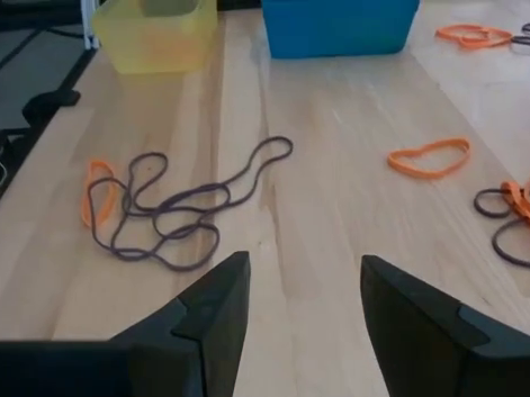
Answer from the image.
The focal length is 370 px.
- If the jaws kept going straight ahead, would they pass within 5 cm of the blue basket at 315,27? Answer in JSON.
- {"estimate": false}
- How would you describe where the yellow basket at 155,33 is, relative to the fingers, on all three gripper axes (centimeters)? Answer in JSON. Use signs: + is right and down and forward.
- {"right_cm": -14.5, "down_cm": -9.2, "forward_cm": 35.6}
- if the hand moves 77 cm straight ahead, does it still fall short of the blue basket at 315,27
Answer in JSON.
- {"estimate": false}
